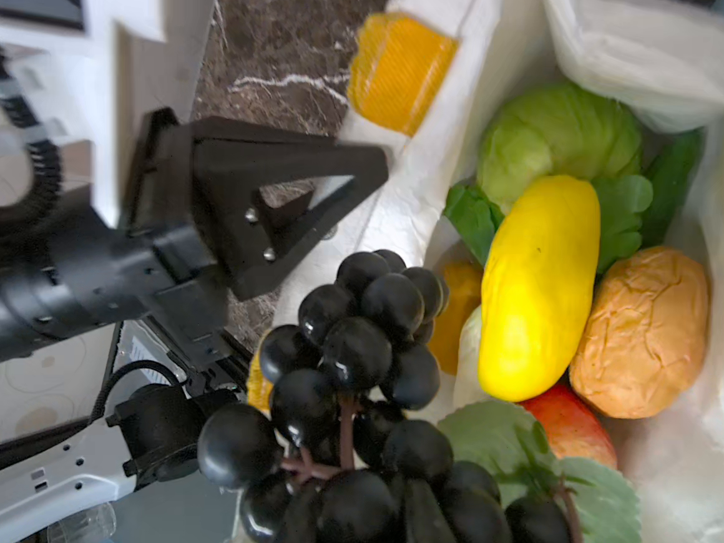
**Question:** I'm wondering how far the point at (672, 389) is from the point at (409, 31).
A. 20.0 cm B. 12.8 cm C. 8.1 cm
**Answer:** A

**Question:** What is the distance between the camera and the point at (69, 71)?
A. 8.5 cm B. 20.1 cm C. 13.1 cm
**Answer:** C

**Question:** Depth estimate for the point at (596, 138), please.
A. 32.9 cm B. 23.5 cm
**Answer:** B

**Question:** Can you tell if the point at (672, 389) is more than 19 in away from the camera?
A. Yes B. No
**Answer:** B

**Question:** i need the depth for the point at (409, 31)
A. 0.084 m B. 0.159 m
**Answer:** B

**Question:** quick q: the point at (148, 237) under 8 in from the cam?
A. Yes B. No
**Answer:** A

